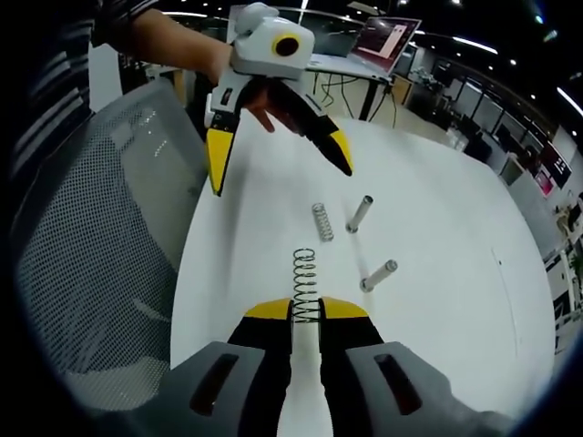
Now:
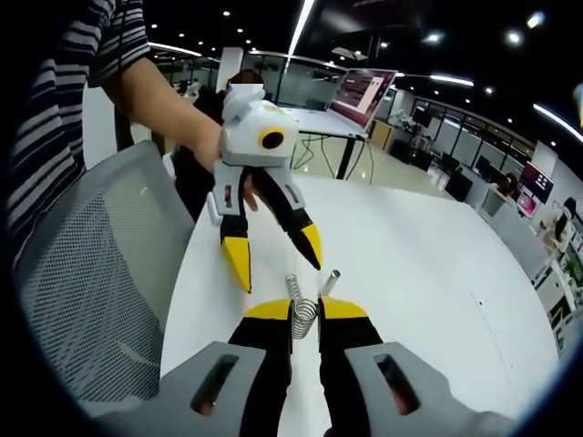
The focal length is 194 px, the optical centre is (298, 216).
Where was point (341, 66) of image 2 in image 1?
[357, 20]
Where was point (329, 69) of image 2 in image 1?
[345, 23]
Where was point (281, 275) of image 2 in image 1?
[307, 206]
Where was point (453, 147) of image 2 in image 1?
[474, 111]
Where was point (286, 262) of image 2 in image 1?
[312, 193]
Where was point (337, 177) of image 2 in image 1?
[359, 119]
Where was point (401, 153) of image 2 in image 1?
[420, 109]
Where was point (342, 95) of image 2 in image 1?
[363, 41]
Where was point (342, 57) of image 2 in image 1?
[358, 12]
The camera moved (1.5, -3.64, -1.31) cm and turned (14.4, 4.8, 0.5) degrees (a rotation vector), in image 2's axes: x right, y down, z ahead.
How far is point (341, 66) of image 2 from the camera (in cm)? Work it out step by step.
Same point in image 1: (357, 20)
Lens distortion: too large to triangulate
Depth by eye ≈ 417.7 cm
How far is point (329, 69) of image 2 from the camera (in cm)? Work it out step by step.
Same point in image 1: (345, 23)
Lens distortion: too large to triangulate
Depth by eye ≈ 420.5 cm
